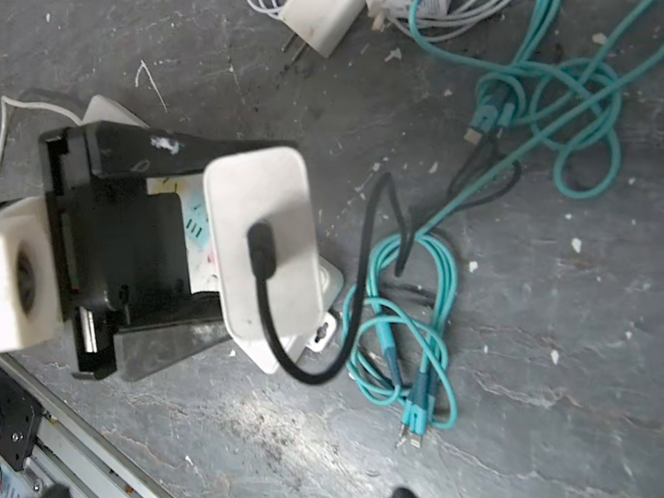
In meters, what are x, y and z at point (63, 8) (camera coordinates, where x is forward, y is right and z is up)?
(0.498, -0.322, 0.271)

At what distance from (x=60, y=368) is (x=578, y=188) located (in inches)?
18.07

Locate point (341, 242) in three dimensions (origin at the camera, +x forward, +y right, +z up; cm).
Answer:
(33.4, 0.2, 0.4)

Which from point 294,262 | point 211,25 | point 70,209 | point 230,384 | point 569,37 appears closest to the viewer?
point 294,262

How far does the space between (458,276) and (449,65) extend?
0.414 feet

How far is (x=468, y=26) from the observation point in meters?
0.314

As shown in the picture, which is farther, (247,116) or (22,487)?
(22,487)

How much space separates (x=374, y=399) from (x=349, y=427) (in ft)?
0.094

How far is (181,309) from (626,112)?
248 mm

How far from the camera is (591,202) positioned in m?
0.282

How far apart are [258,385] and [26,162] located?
39.8 cm

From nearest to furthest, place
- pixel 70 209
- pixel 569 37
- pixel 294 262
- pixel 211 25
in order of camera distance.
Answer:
pixel 294 262
pixel 70 209
pixel 569 37
pixel 211 25

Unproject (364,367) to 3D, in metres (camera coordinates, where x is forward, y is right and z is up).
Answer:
(0.316, 0.016, -0.072)

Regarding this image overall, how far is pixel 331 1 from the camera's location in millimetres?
324

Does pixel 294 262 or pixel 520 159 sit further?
pixel 520 159

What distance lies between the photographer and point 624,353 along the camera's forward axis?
0.270m

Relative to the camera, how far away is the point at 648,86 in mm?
279

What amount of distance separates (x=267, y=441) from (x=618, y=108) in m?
0.280

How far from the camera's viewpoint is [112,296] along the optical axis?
177 millimetres

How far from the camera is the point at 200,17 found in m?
0.408

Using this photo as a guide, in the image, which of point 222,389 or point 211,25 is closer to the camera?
point 222,389

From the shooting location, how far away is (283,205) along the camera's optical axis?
0.141 meters

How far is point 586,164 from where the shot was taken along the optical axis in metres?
0.285
